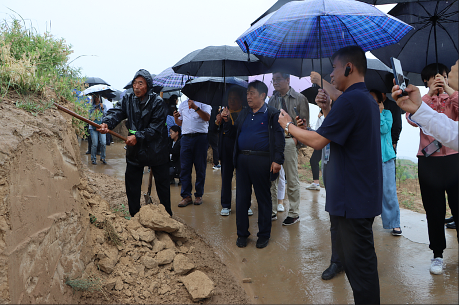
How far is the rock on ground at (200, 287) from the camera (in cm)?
283.2
